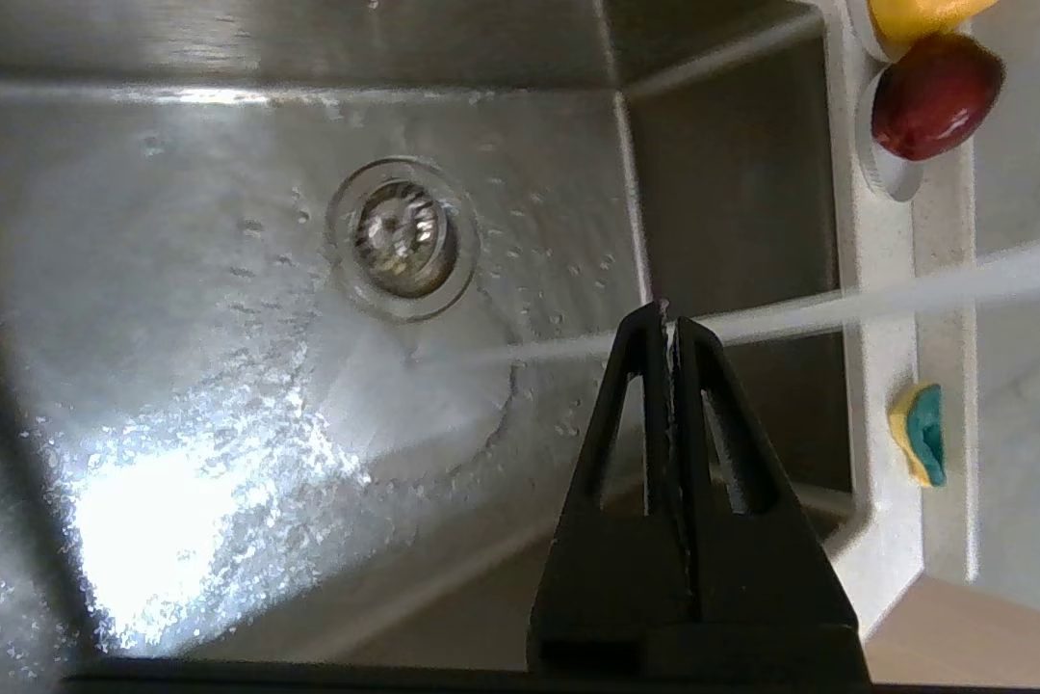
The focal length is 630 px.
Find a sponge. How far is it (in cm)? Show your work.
Pixel: (923, 435)
Opposite edges: (914, 386), (919, 484)
Size in the image = √((919 − 914)² + (484 − 386)²) = 98 px
True size ≈ 9.2 cm
Distance = focal length × true size / size in the image = 630 × 9.2 / 98 = 59.1 cm
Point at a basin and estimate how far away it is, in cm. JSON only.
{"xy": [176, 289], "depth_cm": 35.5}
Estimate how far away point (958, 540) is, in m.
0.58
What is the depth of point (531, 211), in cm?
52.7
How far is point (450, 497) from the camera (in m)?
0.49
